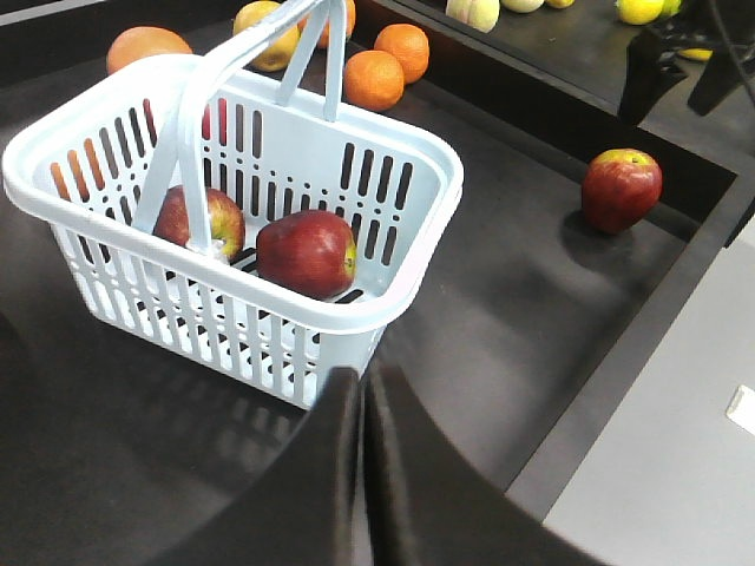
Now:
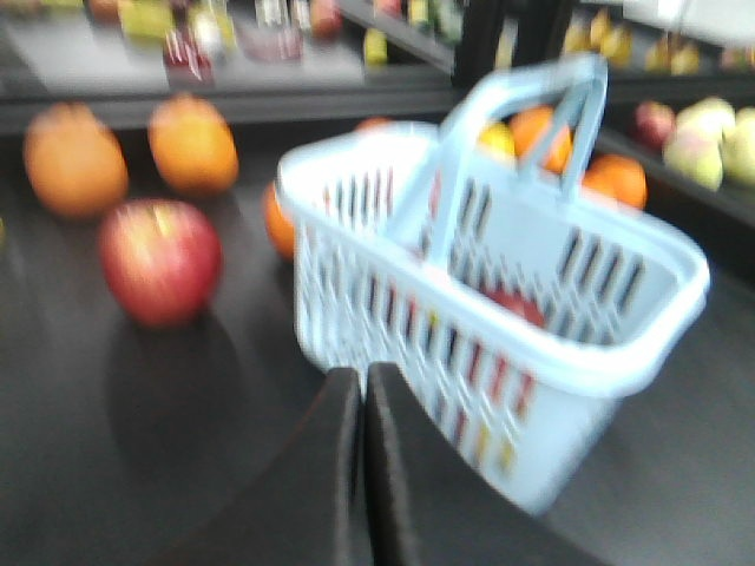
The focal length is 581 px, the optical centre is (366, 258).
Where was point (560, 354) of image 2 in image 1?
[328, 313]
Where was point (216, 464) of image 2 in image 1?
[33, 471]
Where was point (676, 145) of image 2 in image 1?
out of view
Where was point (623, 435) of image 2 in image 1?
[420, 312]
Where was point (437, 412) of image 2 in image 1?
[245, 356]
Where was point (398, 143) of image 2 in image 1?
[143, 70]
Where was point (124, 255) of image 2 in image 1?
out of view
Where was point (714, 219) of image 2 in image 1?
[486, 68]
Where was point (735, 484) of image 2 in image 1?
[511, 329]
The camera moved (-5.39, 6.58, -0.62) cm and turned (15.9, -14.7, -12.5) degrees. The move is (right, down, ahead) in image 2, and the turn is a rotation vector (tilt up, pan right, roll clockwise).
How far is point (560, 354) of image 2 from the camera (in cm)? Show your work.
In image 1: (328, 313)
Lens distortion: small
Corrected for the turn = (328, 313) rotated by (-15.9, 14.7, 12.5) degrees = (450, 493)
Shift in y = 493 - 354 = 139 px
Pixels from centre = 493 - 258 = 235 px
Depth = (focal length * move down - pixels from centre * move ahead) / shift = (581 * 6.58 - 235 * (-0.62)) / 139 = (3822.98 - (-145.7)) / 139 = 3968.68 / 139 = 28.6 cm
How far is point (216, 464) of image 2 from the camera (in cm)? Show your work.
In image 1: (33, 471)
Lens distortion: small
Corrected for the turn = (33, 471) rotated by (-15.9, 14.7, 12.5) degrees = (126, 571)
Shift in y = 571 - 464 = 107 px
Pixels from centre = 571 - 258 = 313 px
Depth = (focal length * move down - pixels from centre * move ahead) / shift = (581 * 6.58 - 313 * (-0.62)) / 107 = (3822.98 - (-194.06)) / 107 = 4017.04 / 107 = 37.5 cm
